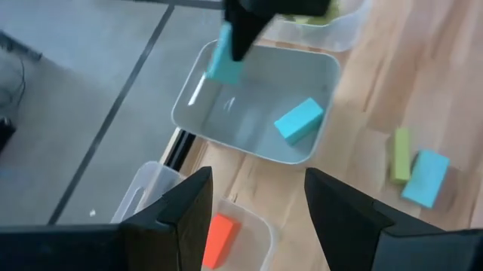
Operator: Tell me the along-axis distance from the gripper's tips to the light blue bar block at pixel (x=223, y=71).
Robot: 183 millimetres
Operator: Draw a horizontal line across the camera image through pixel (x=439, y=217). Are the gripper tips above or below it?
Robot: above
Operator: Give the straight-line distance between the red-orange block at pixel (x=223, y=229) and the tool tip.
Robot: 221 millimetres
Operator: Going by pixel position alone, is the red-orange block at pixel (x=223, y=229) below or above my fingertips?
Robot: below
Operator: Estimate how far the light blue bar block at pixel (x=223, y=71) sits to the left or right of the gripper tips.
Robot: 32 millimetres left
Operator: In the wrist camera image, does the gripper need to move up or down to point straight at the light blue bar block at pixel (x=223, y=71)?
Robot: up
